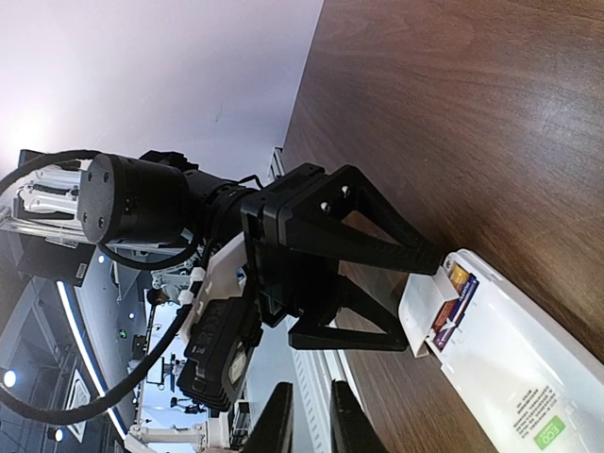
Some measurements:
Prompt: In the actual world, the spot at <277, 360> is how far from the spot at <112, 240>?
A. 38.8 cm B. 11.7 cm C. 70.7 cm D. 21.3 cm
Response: A.

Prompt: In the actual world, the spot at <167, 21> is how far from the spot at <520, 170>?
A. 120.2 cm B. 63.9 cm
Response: B.

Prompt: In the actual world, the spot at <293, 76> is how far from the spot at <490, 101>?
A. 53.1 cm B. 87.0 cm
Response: A.

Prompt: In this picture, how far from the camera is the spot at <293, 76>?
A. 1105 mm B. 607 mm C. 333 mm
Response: B.

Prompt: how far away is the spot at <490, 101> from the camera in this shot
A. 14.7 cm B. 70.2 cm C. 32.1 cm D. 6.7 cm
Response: A.

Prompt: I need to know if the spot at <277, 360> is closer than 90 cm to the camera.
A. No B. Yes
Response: B.

